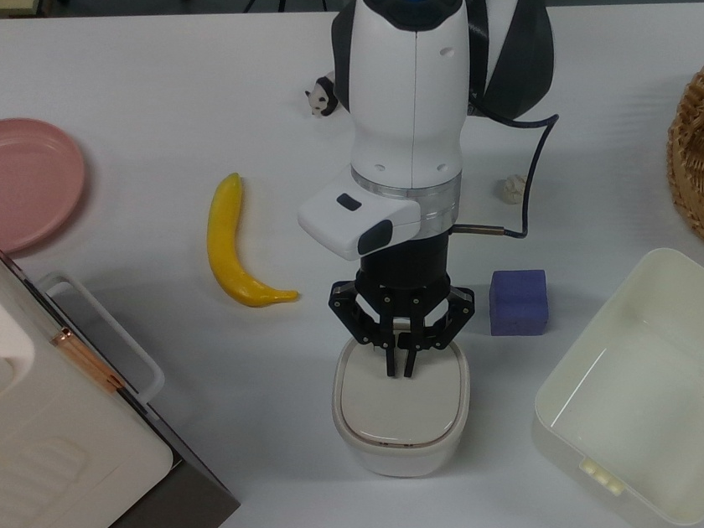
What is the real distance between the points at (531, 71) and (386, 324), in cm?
25.0
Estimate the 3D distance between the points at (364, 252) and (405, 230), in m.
0.037
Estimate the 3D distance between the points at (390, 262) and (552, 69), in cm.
20.7
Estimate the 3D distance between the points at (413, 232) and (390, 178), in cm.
4.6
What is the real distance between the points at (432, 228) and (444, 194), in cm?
3.0
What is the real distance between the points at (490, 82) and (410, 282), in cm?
17.3
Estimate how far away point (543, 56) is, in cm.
59.5
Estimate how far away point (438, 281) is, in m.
0.647
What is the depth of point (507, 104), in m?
0.614
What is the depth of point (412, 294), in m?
0.653
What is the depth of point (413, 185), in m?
0.554
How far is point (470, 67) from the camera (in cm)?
58.7
